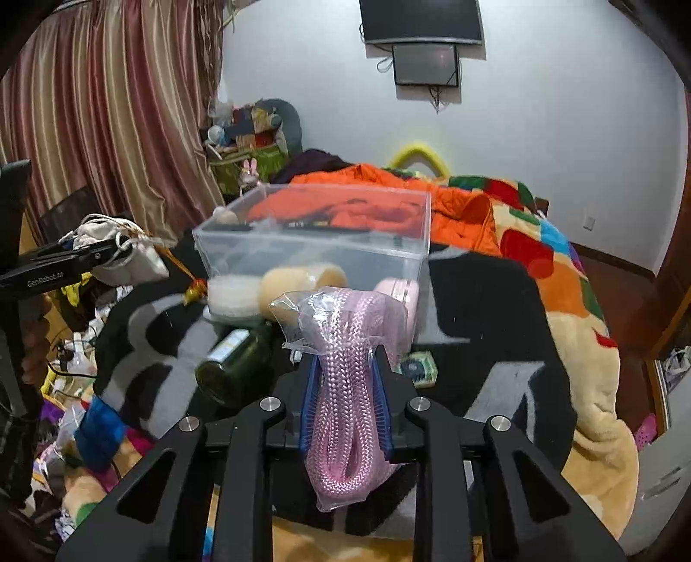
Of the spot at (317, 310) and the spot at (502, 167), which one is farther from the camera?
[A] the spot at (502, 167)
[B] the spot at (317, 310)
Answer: A
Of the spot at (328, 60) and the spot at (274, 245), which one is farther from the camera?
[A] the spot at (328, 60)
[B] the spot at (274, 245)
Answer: A
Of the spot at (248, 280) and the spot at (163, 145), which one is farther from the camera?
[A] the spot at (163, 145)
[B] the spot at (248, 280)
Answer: A
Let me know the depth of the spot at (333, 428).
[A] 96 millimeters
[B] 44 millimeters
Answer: A
